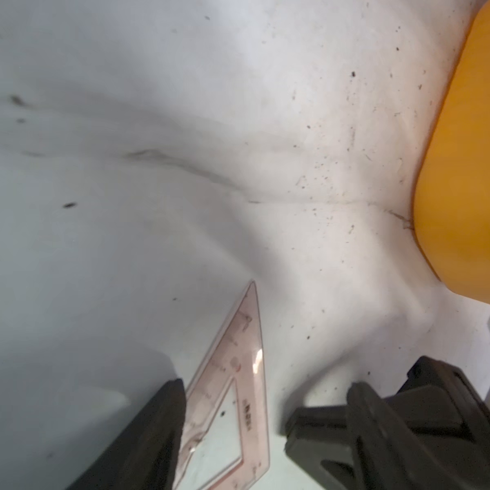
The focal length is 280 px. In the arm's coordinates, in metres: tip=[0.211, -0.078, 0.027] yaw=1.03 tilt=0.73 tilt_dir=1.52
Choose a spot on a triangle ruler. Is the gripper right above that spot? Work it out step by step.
Triangle ruler: pixel (230, 407)
Where the gripper would land: (242, 373)
Error right in the image ≈ -0.005 m
Error up in the image ≈ -0.011 m
Image right, in the arm's axes = (cos(yaw), sin(yaw)) = (cos(1.03), sin(1.03)) = (0.515, 0.857)
Image up, in the arm's axes = (-sin(yaw), cos(yaw)) = (-0.857, 0.515)
Move = error right × image right + error up × image up = -0.005 × (0.515, 0.857) + (-0.011) × (-0.857, 0.515) = (0.007, -0.010) m
Goal = tip + move = (0.211, -0.078) + (0.007, -0.010) = (0.218, -0.088) m
Distance to move = √(0.007² + (-0.010)²) = 0.012 m
Lined up (within 0.02 m)? 0.012 < 0.02, so yes
